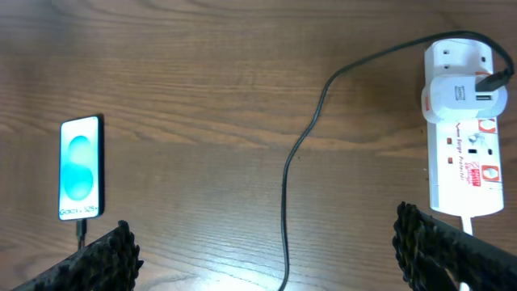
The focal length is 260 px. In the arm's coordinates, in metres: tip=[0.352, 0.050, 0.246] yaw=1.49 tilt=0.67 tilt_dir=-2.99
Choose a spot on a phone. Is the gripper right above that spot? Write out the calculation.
Phone: at (81, 144)
Going straight down, the gripper lands at: (291, 213)
Error right in the picture ≈ -0.322 m
Error up in the picture ≈ 0.100 m
Picture right, in the arm's axes = (cos(yaw), sin(yaw)) = (cos(1.49), sin(1.49)) = (0.081, 0.997)
Picture up, in the arm's axes = (-sin(yaw), cos(yaw)) = (-0.997, 0.081)
Move = error right · picture right + error up · picture up = -0.322 · (0.081, 0.997) + 0.100 · (-0.997, 0.081) = (-0.126, -0.313) m
Target = tip + move = (0.352, 0.050) + (-0.126, -0.313) = (0.226, -0.263) m
Distance to move = √((-0.126)² + (-0.313)²) = 0.337 m
Lined up (within 0.02 m)? 0.337 ≥ 0.02, so no
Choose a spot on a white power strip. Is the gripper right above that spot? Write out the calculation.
White power strip: at (465, 178)
Going straight down, the gripper lands at: (291, 213)
Error right in the picture ≈ 0.189 m
Error up in the picture ≈ 0.039 m
Picture right, in the arm's axes = (cos(yaw), sin(yaw)) = (cos(1.49), sin(1.49)) = (0.081, 0.997)
Picture up, in the arm's axes = (-sin(yaw), cos(yaw)) = (-0.997, 0.081)
Move = error right · picture right + error up · picture up = 0.189 · (0.081, 0.997) + 0.039 · (-0.997, 0.081) = (-0.024, 0.192) m
Target = tip + move = (0.352, 0.050) + (-0.024, 0.192) = (0.328, 0.242) m
Distance to move = √((-0.024)² + 0.192²) = 0.193 m
Lined up (within 0.02 m)? 0.193 ≥ 0.02, so no
